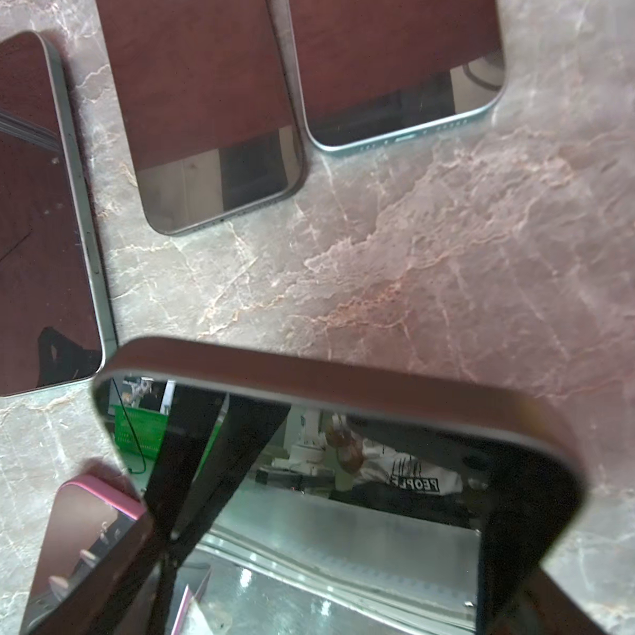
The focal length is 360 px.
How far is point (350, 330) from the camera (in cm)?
13.9
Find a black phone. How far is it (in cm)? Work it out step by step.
Pixel: (402, 69)
Edge pixels: (299, 77), (502, 53)
Size in the image = sqrt((502 - 299)^2 + (77 - 53)^2) = 204 px
Actual size ≈ 7.0 cm
Distance = focal length * actual size / size in the image = 360 * 7.0 / 204 = 12.4 cm
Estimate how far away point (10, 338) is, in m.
0.166
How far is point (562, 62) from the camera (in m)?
0.122
